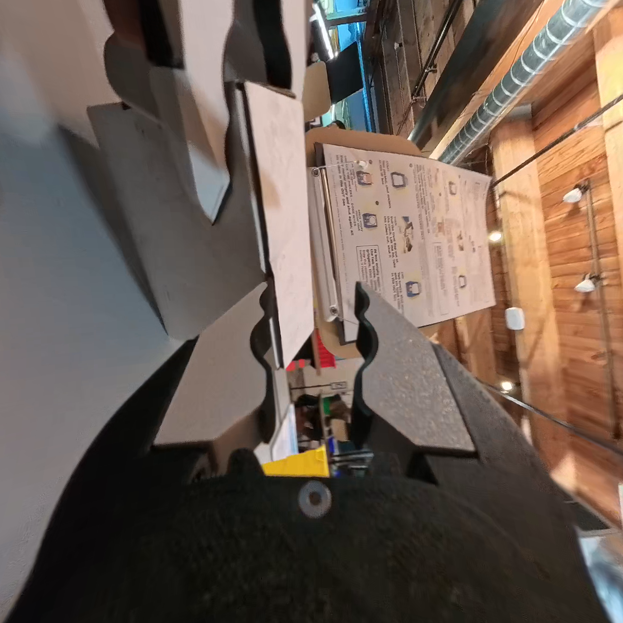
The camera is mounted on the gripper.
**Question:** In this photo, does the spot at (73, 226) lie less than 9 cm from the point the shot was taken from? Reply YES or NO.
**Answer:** NO.

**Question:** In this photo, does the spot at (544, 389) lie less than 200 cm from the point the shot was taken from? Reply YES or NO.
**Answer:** NO.

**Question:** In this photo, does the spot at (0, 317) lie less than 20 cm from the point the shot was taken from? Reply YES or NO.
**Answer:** YES.

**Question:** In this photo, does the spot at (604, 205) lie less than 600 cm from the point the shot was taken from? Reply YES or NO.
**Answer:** YES.

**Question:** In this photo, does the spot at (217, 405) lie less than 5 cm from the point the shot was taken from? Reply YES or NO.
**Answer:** NO.

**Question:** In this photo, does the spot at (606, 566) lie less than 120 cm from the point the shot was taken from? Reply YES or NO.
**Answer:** NO.

